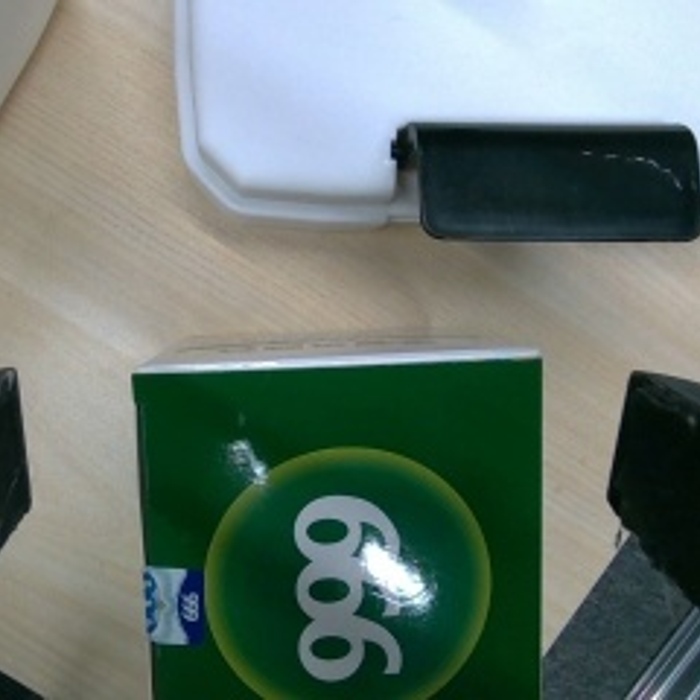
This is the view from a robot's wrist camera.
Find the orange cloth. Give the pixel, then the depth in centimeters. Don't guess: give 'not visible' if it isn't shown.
not visible
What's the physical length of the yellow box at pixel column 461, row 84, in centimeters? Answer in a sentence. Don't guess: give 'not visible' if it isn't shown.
not visible
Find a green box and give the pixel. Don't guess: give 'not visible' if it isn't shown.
column 339, row 520
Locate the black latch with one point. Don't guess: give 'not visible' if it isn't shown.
column 546, row 179
